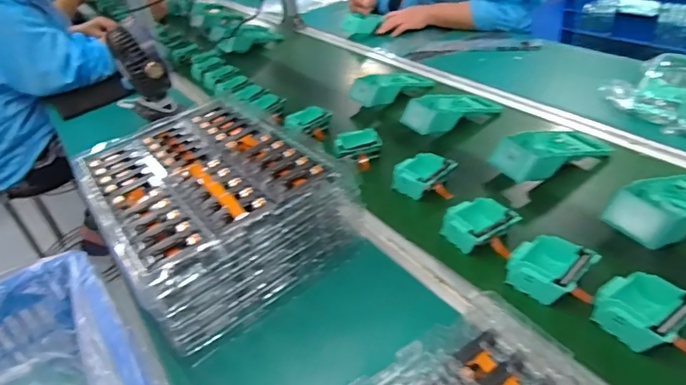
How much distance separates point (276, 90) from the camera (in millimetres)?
1434

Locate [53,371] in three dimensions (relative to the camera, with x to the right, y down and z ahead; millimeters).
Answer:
(-361, 224, 592)

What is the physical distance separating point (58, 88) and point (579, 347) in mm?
1356

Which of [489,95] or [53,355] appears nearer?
[53,355]

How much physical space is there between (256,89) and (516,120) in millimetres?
582

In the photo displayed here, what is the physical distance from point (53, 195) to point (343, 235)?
5.075ft

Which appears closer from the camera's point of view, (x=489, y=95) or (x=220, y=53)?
(x=489, y=95)

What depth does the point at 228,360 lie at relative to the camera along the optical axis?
0.563m

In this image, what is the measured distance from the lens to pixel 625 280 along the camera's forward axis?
0.526m

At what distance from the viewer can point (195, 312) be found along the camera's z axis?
52.6cm

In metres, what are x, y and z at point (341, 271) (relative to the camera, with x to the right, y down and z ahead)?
(-0.003, 0.105, 0.632)

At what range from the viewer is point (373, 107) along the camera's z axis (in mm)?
1039

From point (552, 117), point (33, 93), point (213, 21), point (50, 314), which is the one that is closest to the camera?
point (50, 314)

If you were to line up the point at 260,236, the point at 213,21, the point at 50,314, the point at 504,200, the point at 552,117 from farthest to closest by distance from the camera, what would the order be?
the point at 213,21 → the point at 552,117 → the point at 504,200 → the point at 50,314 → the point at 260,236

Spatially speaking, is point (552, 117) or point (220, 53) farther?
point (220, 53)

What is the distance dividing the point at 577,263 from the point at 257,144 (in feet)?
1.443

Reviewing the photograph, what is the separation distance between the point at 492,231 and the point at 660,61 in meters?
0.603

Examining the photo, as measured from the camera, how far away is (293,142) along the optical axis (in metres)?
0.660

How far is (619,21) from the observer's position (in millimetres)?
1476

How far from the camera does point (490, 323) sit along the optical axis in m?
0.474

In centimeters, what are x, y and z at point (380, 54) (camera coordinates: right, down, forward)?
(10.7, -38.9, 133.7)

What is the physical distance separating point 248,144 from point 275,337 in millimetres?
272

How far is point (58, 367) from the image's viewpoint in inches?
23.46
